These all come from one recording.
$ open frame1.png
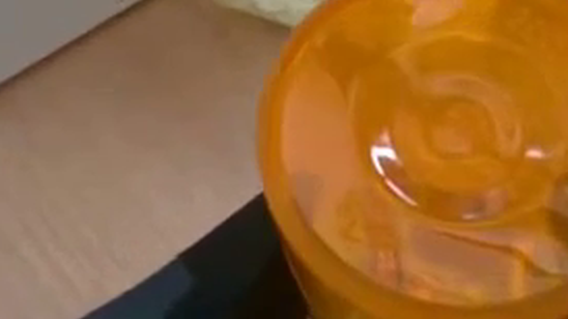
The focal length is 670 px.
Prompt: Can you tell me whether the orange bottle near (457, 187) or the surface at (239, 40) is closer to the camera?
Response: The orange bottle near (457, 187)

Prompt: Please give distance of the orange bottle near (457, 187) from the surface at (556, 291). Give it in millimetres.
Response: 14 mm

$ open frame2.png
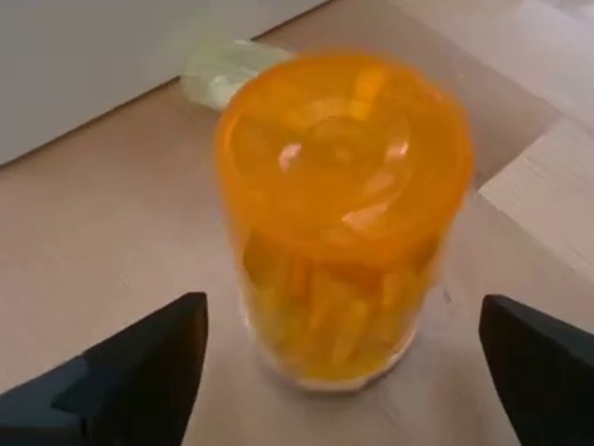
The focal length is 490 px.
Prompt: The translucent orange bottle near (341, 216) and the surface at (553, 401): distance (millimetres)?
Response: 49 mm

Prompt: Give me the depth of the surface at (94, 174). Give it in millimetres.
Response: 154 mm

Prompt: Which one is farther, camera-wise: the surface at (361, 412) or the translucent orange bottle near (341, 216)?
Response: The surface at (361, 412)

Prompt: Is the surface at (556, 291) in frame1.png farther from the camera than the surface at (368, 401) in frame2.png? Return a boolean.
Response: False

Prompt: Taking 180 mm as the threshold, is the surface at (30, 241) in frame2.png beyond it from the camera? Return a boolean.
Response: False

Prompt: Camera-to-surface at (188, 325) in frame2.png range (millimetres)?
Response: 90 mm

